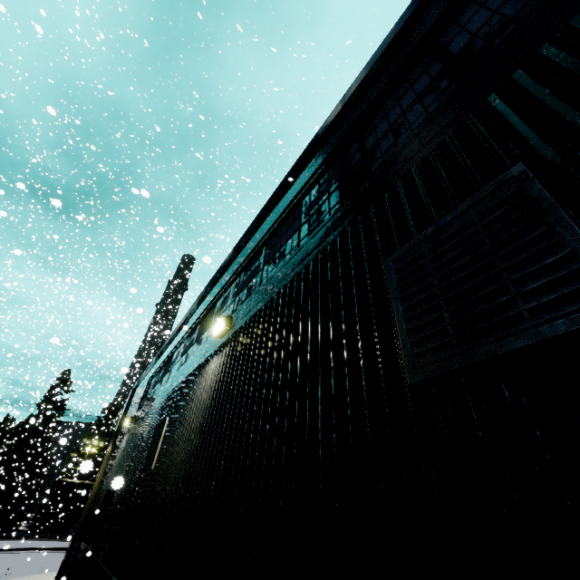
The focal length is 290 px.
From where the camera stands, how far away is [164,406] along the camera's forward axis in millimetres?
7465

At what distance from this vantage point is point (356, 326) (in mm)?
2330

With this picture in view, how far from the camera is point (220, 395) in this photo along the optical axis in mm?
4324

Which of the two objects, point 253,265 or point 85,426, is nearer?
point 253,265

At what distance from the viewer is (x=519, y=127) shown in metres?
1.78

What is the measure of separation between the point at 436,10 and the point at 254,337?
14.8 feet

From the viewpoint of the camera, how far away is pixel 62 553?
22938mm

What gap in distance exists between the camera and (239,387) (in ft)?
12.6

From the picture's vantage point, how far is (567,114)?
1556 mm

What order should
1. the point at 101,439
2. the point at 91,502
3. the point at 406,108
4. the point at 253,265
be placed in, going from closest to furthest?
the point at 406,108, the point at 253,265, the point at 91,502, the point at 101,439

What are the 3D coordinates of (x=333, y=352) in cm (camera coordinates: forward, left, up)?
(244, -37, -53)

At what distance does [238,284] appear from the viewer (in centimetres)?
658

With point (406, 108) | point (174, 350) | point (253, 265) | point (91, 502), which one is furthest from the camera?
point (91, 502)

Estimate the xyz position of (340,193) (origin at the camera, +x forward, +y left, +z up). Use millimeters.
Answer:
(3928, -681, 1307)

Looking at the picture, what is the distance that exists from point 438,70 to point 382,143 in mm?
840

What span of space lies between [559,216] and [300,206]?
13.3ft

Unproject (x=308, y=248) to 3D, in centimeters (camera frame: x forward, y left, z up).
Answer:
(373, -24, 53)

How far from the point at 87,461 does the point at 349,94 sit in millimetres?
5551

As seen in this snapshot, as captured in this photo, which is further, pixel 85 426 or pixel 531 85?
pixel 85 426

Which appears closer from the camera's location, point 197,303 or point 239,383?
point 239,383

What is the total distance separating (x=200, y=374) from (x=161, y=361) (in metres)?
6.54

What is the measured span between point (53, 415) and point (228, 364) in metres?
53.6

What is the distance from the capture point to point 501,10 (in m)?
2.59
